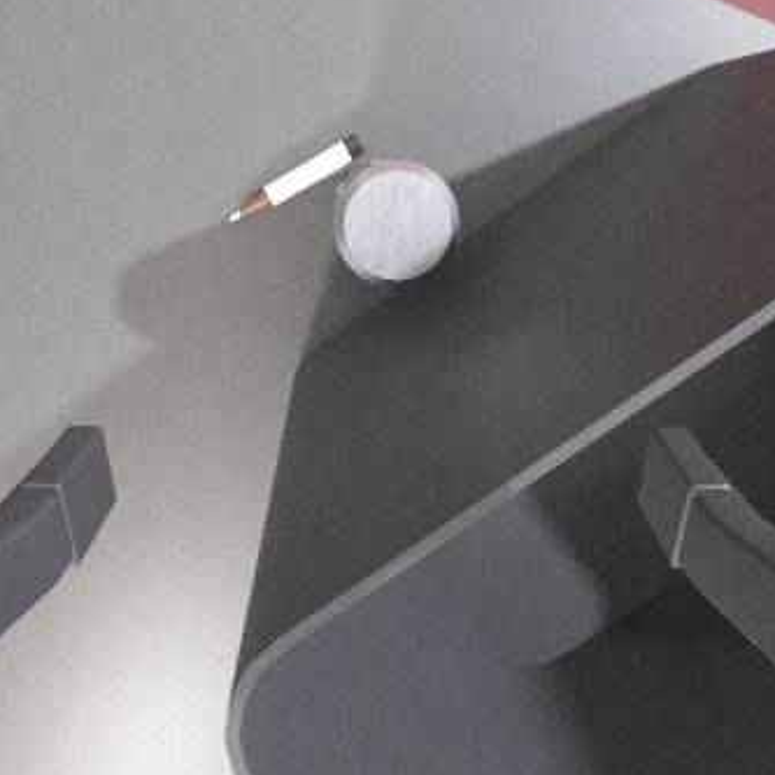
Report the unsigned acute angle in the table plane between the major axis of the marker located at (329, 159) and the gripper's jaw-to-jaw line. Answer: 30 degrees
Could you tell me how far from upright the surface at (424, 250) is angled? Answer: 90 degrees
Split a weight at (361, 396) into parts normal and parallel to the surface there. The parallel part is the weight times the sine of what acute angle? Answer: 90 degrees
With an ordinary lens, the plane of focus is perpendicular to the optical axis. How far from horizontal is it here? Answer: 20 degrees
